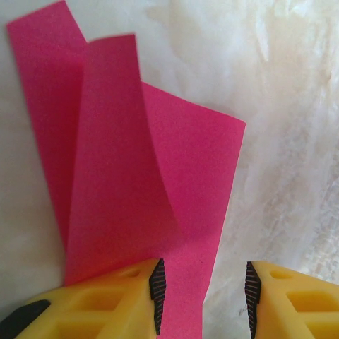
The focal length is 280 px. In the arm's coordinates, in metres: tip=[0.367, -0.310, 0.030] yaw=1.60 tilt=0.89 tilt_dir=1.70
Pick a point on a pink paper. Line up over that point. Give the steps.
Pink paper: at (136, 184)
Spot straight below the gripper: (176, 256)
Offset right in the picture ≈ -0.014 m
Offset up in the picture ≈ 0.034 m
Picture right, in the arm's axes = (cos(yaw), sin(yaw)) = (cos(1.60), sin(1.60)) = (-0.029, 1.000)
Picture up, in the arm's axes = (-sin(yaw), cos(yaw)) = (-1.000, -0.029)
Move = offset right * picture right + offset up * picture up = -0.014 * (-0.029, 1.000) + 0.034 * (-1.000, -0.029) = (-0.034, -0.015) m
New position = tip + move = (0.367, -0.310) + (-0.034, -0.015) = (0.333, -0.325) m
Distance to move = sqrt((-0.034)^2 + (-0.015)^2) = 0.037 m
Lined up already (within 0.02 m)? 0.037 >= 0.02, so no
